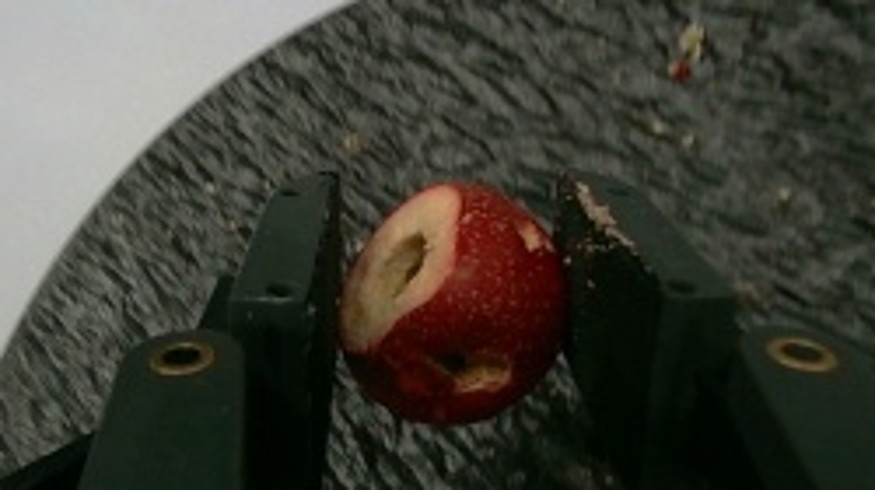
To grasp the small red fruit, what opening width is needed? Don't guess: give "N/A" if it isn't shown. 29 mm
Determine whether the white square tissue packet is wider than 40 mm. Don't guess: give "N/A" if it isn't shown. N/A
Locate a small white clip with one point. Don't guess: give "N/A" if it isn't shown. N/A
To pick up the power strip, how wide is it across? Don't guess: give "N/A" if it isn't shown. N/A
